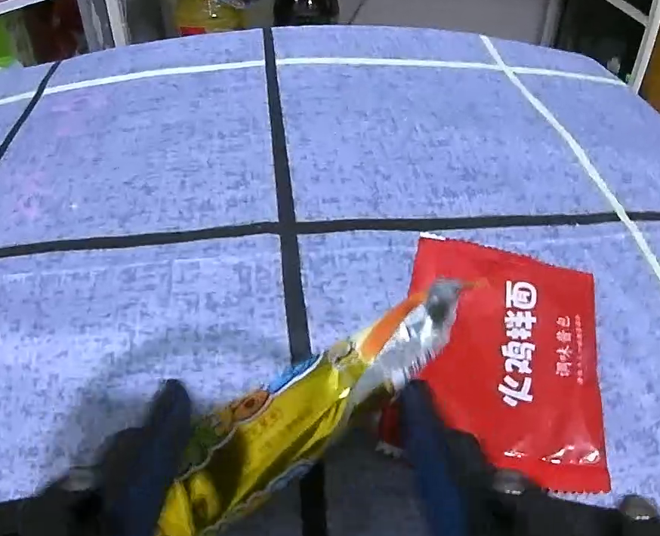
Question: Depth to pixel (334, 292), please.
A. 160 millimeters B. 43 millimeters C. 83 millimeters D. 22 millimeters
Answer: A.

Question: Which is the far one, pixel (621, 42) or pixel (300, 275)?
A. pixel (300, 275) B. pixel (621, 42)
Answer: B.

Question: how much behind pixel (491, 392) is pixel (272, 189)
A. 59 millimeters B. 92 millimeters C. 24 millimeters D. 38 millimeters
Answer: A.

